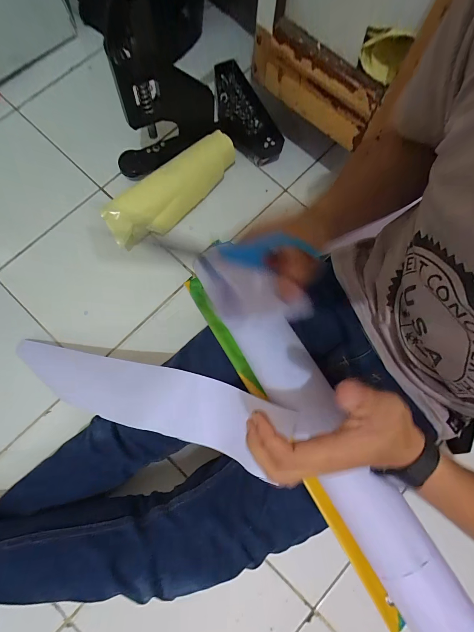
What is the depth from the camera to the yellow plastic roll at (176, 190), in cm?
55.9
